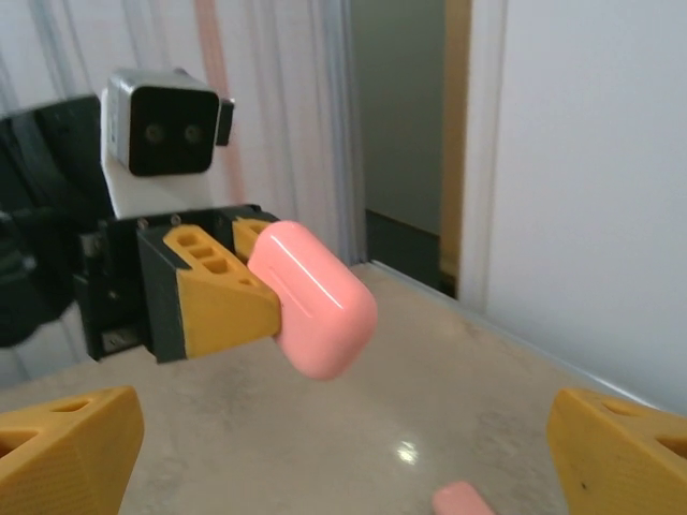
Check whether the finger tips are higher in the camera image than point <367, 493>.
yes
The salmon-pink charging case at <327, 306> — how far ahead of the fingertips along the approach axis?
about 51 millimeters
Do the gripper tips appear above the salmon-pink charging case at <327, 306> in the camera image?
no
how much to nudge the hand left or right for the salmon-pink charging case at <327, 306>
7 millimeters to the left
